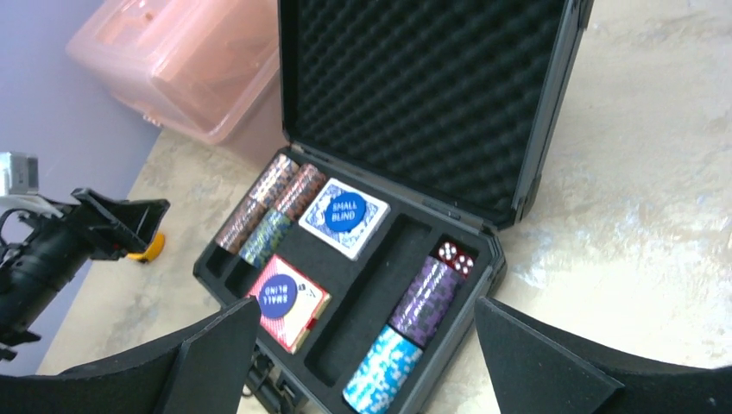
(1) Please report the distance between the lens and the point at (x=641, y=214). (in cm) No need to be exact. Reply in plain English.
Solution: The distance between the lens and the point at (x=641, y=214) is 33 centimetres.
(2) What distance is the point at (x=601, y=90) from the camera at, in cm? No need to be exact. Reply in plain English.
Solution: The depth of the point at (x=601, y=90) is 40 centimetres.
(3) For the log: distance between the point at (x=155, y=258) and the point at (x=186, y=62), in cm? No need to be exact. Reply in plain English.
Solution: The real-world distance between the point at (x=155, y=258) and the point at (x=186, y=62) is approximately 34 centimetres.
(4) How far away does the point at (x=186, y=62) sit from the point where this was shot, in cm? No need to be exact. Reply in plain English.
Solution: The z-distance from the camera to the point at (x=186, y=62) is 43 centimetres.
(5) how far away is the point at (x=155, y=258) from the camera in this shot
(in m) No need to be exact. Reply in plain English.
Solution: The point at (x=155, y=258) has a depth from the camera of 0.61 metres.
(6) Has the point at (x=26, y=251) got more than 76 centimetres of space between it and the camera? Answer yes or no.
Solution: No
